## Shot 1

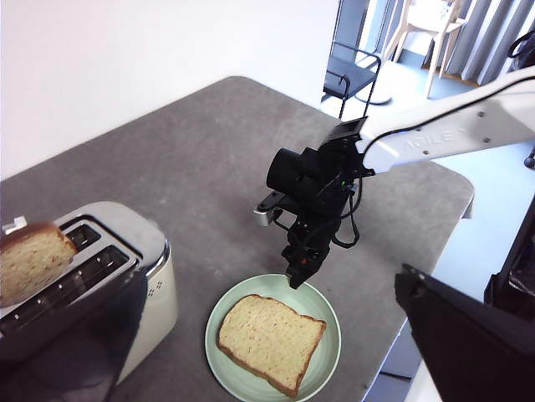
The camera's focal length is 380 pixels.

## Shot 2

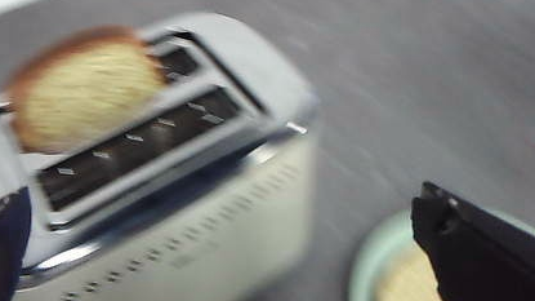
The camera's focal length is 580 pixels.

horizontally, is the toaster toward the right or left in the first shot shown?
left
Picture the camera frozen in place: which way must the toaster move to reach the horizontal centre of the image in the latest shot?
right
